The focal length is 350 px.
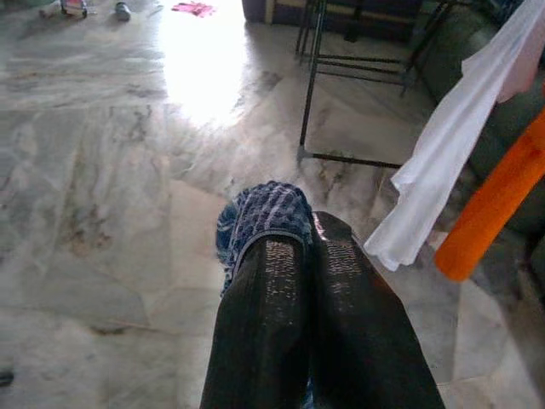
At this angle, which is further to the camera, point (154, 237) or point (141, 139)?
point (141, 139)

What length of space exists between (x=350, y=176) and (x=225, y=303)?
107.7 centimetres

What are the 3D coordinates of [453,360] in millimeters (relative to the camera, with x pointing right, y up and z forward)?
(398, -348, 772)

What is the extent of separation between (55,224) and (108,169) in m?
0.216

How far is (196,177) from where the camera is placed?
1028mm

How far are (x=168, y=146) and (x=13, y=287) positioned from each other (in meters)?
0.555

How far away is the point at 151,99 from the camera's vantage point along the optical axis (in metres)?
1.276

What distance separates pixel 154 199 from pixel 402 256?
0.656 meters

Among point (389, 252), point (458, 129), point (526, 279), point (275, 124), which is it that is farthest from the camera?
point (275, 124)

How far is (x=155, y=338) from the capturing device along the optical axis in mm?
727

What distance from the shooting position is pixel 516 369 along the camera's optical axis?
783 millimetres

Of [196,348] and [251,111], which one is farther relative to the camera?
[251,111]

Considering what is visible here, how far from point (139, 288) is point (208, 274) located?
158 mm

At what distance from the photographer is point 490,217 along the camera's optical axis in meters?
0.690

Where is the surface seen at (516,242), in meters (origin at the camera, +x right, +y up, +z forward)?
(0.712, -0.111, 1.018)

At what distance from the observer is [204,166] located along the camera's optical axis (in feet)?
3.487

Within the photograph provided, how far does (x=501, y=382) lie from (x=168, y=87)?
1.375m

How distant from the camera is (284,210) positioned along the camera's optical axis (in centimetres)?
7.9

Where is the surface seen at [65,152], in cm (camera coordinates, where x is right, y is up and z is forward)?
(-63.8, 15.7, 104.2)

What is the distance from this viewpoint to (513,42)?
1.723 ft

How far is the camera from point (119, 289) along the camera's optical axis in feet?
2.585

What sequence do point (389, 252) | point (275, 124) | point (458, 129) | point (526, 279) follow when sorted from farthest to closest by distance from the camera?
1. point (275, 124)
2. point (526, 279)
3. point (389, 252)
4. point (458, 129)

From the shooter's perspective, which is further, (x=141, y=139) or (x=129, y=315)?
(x=141, y=139)
